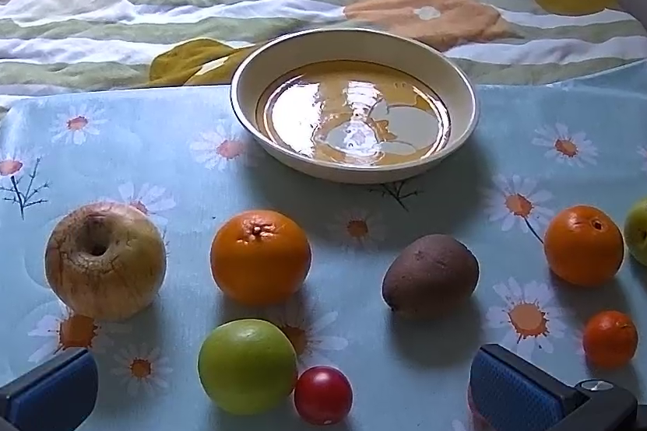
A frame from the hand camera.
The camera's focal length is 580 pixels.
**Question:** Sweeping your eyes across from the right edge, would the light-blue daisy cloth at pixel (x=610, y=139) be seen before or after the midpoint?
**Answer:** before

**Question:** If this image were split down the middle into two tiles, which tile would hold the part of the light-blue daisy cloth at pixel (x=610, y=139), left or right?
**Answer:** right

